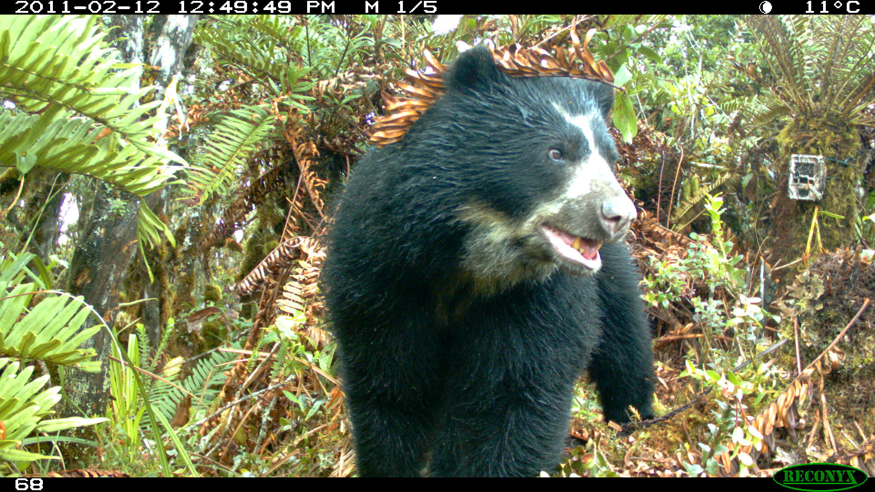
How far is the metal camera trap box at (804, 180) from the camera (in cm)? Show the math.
Edge pixels: (806, 154), (806, 200)
Physical size ~ 35.4 cm
Size in pixels = 200 - 154 = 46 px
Focal length ~ 640 px
Depth = focal length * physical size / size in pixels = 640 * 35.4 / 46 = 492.5 cm
